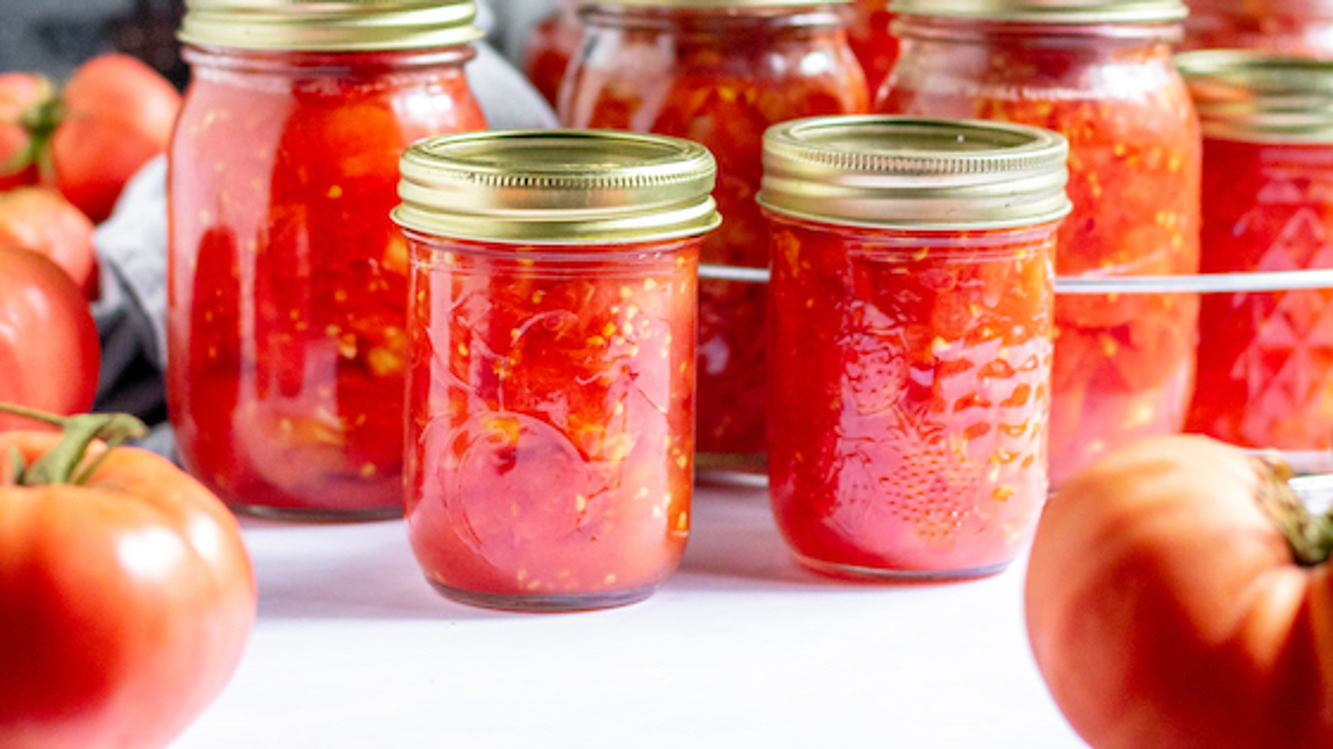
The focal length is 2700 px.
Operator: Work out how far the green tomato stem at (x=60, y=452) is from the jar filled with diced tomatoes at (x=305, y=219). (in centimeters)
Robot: About 12.5 cm
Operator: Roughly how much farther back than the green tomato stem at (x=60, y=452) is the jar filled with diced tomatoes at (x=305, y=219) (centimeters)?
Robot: About 11.1 cm
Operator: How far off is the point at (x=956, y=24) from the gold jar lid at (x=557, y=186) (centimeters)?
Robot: About 13.5 cm
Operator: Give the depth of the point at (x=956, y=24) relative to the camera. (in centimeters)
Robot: About 65.9 cm
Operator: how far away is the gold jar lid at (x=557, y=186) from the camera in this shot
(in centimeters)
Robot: About 57.5 cm
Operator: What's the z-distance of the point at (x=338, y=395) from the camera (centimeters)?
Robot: About 63.6 cm
